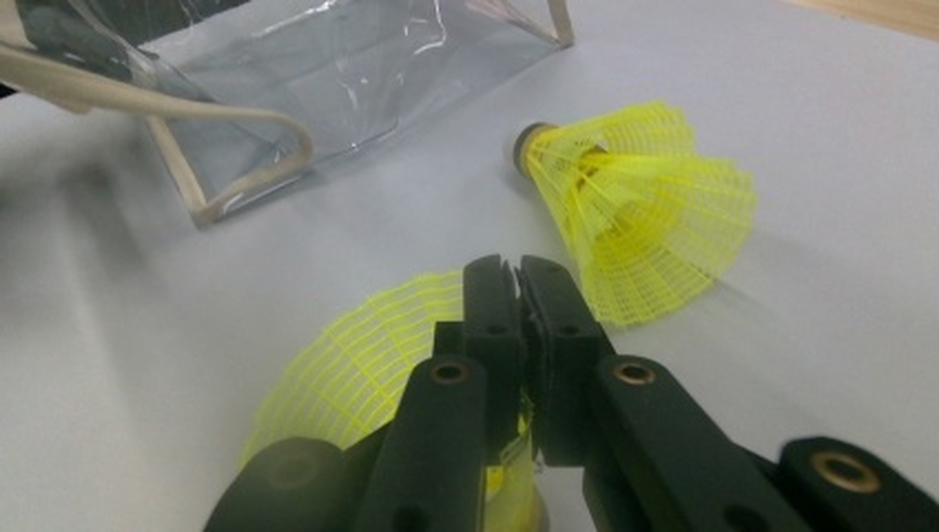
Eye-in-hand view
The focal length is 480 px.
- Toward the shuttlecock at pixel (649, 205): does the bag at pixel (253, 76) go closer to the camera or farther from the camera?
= closer
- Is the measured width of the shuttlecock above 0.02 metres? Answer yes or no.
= yes
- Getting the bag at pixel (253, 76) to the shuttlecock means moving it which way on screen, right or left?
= right
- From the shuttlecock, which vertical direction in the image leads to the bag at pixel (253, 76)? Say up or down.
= up
